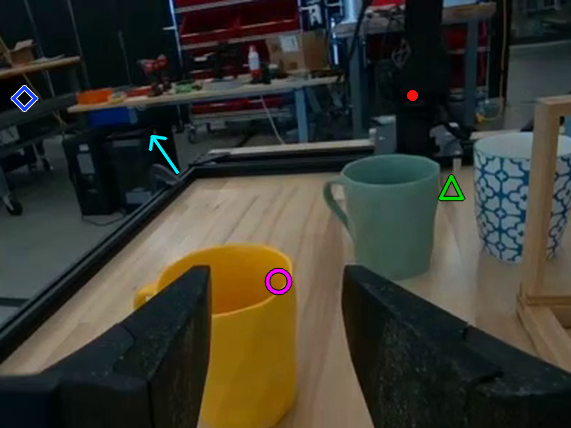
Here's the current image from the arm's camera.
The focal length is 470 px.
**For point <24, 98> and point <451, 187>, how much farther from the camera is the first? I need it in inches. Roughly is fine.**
approximately 138 inches

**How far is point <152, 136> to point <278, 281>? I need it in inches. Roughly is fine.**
approximately 129 inches

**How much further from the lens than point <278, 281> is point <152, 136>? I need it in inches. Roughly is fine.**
approximately 121 inches

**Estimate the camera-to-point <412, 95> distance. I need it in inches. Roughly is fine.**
approximately 27 inches

